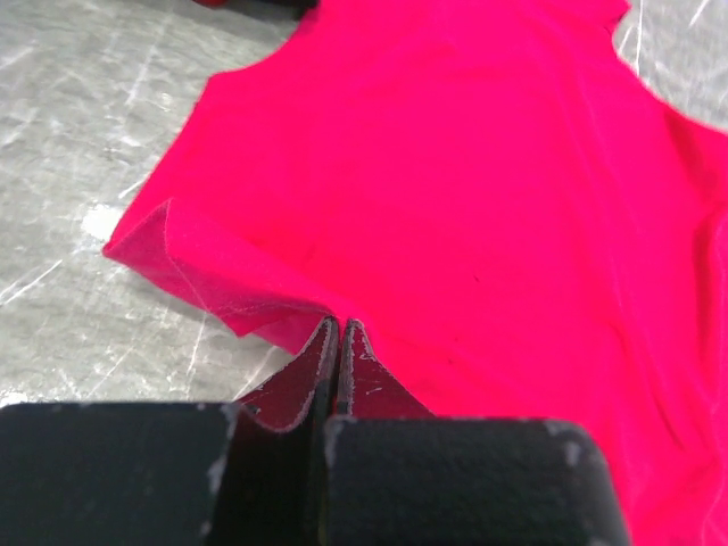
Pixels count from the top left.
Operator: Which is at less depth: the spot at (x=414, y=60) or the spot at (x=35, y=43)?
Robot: the spot at (x=35, y=43)
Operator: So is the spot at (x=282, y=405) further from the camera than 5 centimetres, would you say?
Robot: yes
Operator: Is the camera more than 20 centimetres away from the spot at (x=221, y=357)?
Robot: yes
